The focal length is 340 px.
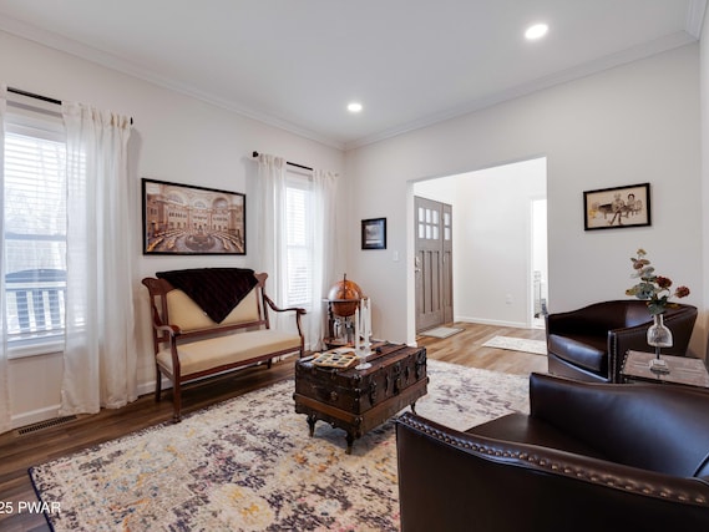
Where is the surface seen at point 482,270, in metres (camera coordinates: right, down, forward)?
(2.31, 0.09, 6.03)

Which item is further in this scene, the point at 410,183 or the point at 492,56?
the point at 410,183

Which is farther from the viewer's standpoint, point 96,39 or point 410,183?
point 410,183

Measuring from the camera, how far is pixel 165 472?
192cm

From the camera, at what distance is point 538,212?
653 cm

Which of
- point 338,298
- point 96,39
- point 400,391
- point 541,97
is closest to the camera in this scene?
point 400,391

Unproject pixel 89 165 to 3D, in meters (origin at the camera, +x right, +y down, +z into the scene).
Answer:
(-2.06, -0.78, 2.73)

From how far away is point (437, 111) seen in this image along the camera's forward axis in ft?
12.9

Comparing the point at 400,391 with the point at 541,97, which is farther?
the point at 541,97

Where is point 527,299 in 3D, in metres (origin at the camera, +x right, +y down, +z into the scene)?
(2.82, 0.55, 5.45)

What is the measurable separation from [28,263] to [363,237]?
3416 millimetres

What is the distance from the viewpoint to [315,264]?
446 centimetres

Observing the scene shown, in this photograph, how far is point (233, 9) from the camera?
2.37m

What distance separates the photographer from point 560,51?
9.20 ft

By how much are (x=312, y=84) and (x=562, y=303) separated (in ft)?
10.5

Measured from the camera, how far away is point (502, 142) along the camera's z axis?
3547 millimetres

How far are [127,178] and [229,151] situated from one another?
41.7 inches

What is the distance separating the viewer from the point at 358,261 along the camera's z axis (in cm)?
492

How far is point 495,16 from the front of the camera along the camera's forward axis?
2.40 m

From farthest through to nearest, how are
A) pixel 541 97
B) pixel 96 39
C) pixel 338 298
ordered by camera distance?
pixel 338 298 → pixel 541 97 → pixel 96 39

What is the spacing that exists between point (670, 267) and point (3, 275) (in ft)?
16.2

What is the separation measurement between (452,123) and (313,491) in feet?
12.6

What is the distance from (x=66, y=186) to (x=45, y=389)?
1532 millimetres
